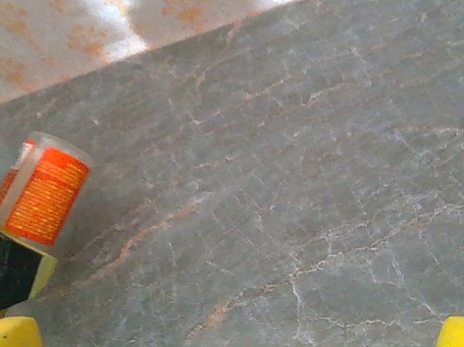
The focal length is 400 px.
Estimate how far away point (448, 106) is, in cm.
30.7
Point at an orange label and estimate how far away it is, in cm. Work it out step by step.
Pixel: (37, 217)
Endpoints: (27, 239), (69, 155)
Span in pixels = √((69 - 27)² + (239 - 155)²) = 94 px
Actual span ≈ 7.3 cm
Depth = focal length · actual span / span in pixels = 400 · 7.3 / 94 = 31.1 cm
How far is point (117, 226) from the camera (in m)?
0.374
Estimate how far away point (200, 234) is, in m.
0.335
